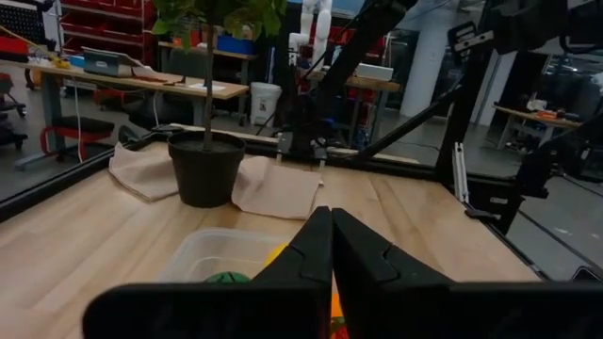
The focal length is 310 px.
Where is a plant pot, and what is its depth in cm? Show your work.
Pixel: (205, 169)
Opposite edges: (174, 169), (236, 169)
Span in the image = 236 - 174 = 62 px
Actual span ≈ 9.2 cm
Distance = focal length * actual span / span in the image = 310 * 9.2 / 62 = 46.0 cm
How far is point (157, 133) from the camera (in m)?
0.758
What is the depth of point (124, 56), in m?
2.071
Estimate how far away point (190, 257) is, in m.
0.254
